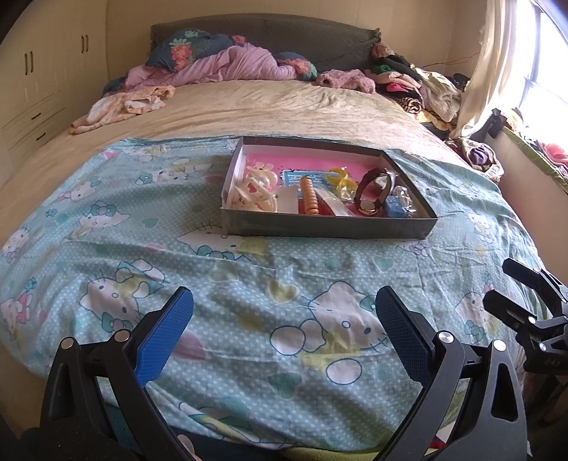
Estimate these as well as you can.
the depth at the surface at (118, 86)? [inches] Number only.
32.6
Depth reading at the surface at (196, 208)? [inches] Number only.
11.7
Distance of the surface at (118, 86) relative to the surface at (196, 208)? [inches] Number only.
49.9
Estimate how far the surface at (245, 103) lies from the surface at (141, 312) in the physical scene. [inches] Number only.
31.2
